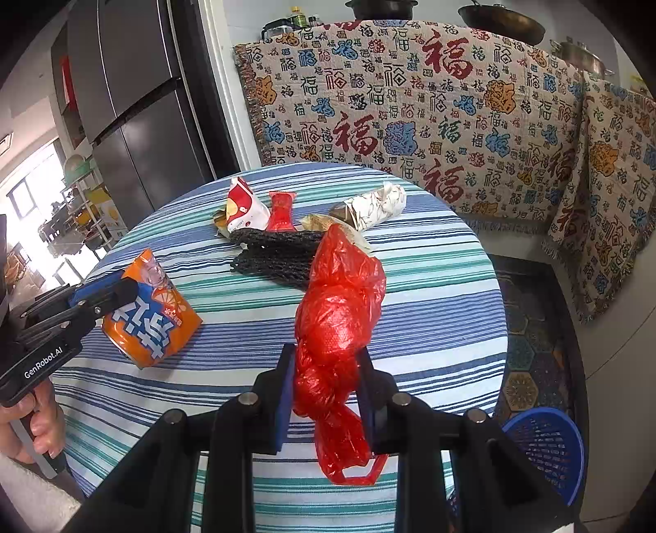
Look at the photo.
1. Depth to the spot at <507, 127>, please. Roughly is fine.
41cm
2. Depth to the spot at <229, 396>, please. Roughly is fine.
18cm
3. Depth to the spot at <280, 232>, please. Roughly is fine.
24cm
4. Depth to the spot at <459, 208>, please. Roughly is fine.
64cm
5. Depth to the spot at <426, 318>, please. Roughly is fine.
21cm
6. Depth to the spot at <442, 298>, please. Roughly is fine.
22cm
